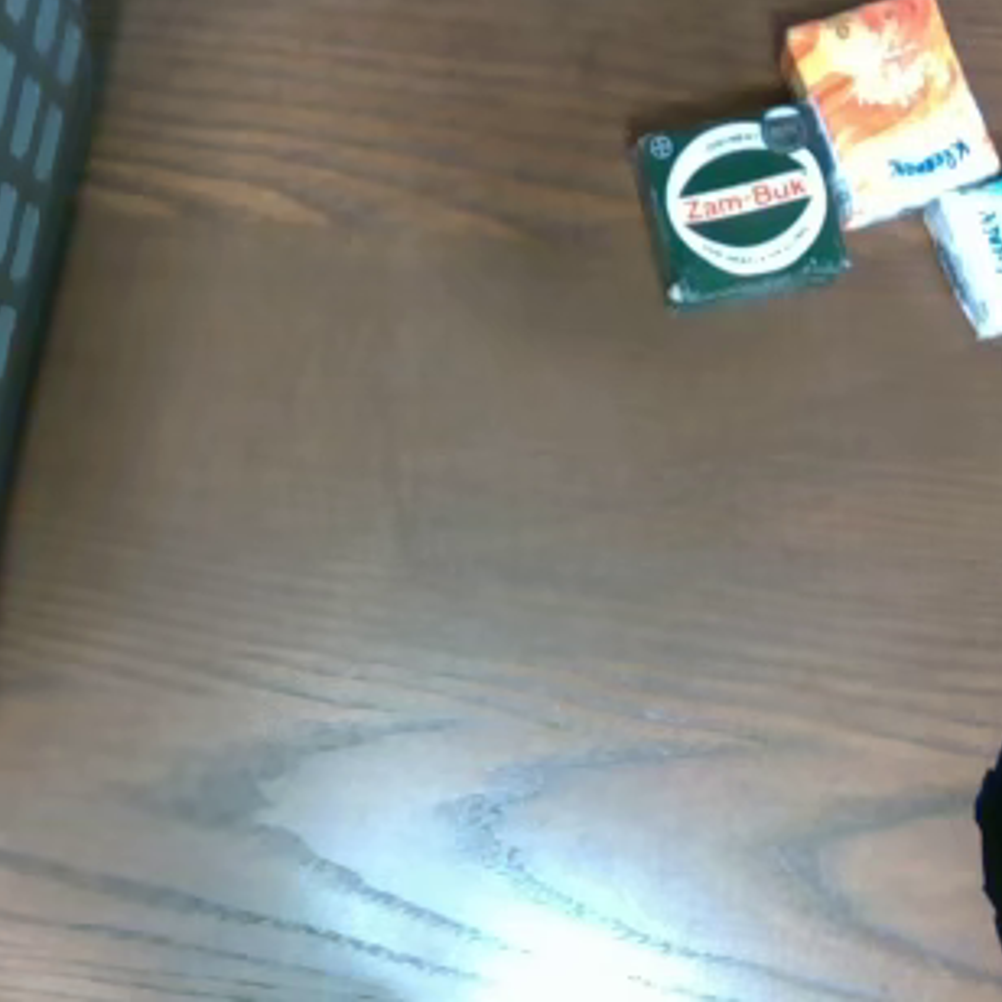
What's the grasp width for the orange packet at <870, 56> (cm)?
4.9 centimetres.
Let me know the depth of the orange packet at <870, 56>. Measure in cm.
37.2 centimetres.
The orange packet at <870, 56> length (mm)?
74 millimetres.
